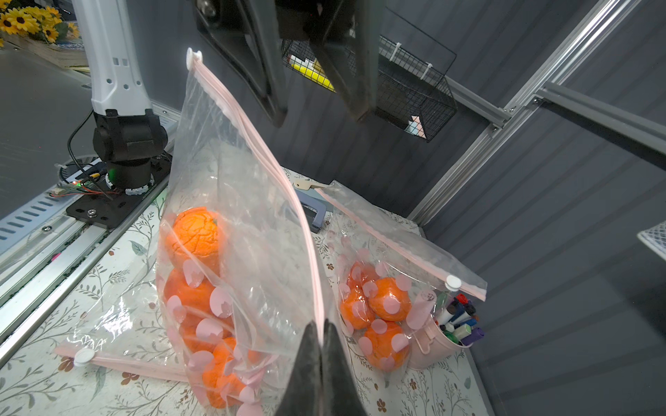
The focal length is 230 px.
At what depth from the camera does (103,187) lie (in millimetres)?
403

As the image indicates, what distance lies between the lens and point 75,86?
1.818 ft

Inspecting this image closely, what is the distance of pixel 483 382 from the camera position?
0.50 m

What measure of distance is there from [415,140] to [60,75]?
91.9cm

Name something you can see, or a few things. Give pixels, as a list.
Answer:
- zip-top bag (249, 187)

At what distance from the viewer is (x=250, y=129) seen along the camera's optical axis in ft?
0.40

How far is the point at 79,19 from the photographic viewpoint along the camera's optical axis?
0.966 ft

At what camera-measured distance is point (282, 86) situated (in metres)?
0.11

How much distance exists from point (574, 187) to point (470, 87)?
0.31 meters

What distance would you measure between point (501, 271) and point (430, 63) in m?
0.50

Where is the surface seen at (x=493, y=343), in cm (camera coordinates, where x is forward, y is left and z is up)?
(51.9, -38.0, -29.0)

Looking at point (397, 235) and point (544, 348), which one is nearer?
point (397, 235)

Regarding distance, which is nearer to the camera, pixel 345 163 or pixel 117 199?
pixel 117 199

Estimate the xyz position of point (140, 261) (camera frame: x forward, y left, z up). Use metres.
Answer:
(0.362, 0.283, -0.083)

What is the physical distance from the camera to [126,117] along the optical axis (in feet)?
1.15

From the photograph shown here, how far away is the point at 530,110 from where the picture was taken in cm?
58.9

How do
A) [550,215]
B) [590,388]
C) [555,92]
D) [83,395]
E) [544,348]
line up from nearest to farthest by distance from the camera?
[83,395] → [590,388] → [544,348] → [550,215] → [555,92]

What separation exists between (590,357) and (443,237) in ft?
1.27
